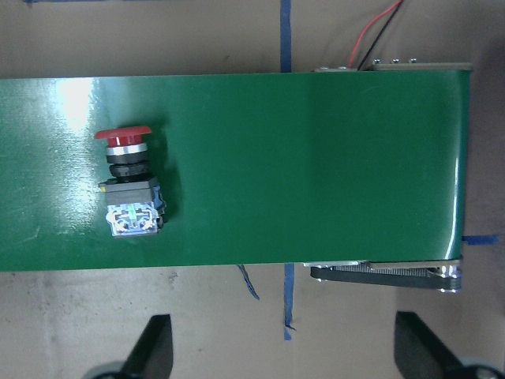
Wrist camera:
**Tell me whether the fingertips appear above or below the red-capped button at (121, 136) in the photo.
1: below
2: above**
1: below

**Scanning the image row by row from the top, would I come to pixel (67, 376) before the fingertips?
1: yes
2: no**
2: no

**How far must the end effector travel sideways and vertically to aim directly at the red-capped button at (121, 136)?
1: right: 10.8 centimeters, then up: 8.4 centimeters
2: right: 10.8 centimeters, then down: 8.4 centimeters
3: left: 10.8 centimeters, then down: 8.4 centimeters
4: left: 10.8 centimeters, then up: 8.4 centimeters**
4: left: 10.8 centimeters, then up: 8.4 centimeters

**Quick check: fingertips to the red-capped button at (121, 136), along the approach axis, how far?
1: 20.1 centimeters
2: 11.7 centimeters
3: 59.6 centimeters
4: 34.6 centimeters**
2: 11.7 centimeters

